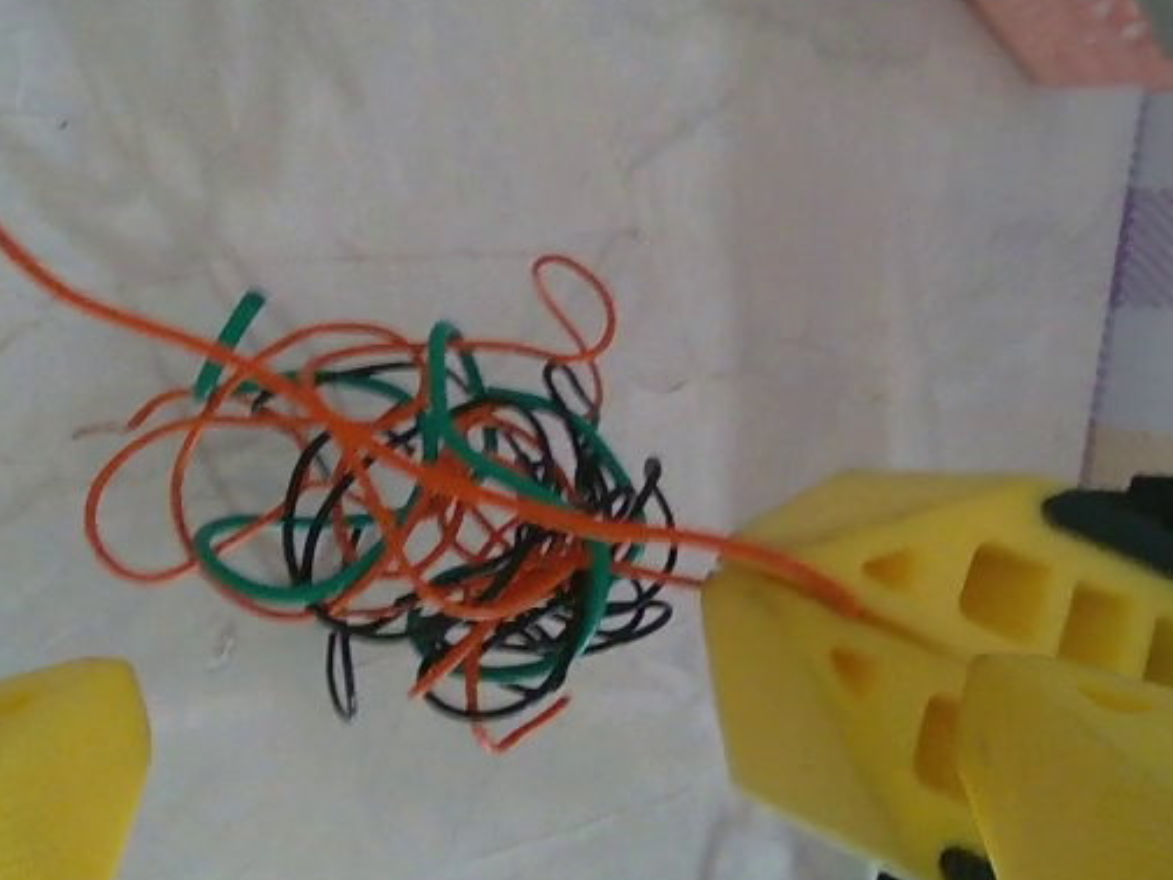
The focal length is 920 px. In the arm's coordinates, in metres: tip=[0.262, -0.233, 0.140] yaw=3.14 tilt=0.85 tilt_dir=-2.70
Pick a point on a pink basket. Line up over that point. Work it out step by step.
Pink basket: pixel (1139, 1)
Spot straight below the gripper: (103, 489)
Gap right in the image ≈ 0.359 m
Gap up in the image ≈ 0.138 m
Image right, in the arm's axes = (cos(yaw), sin(yaw)) = (cos(3.14), sin(3.14)) = (-1.000, 0.002)
Image up, in the arm's axes = (-sin(yaw), cos(yaw)) = (-0.002, -1.000)
Move = gap right × image right + gap up × image up = 0.359 × (-1.000, 0.002) + 0.138 × (-0.002, -1.000) = (-0.359, -0.137) m
New position = tip + move = (0.262, -0.233) + (-0.359, -0.137) = (-0.097, -0.370) m
Distance to move = √((-0.359)² + (-0.137)²) = 0.384 m
Lined up to begin with (within 0.02 m)? 0.384 ≥ 0.02, so no
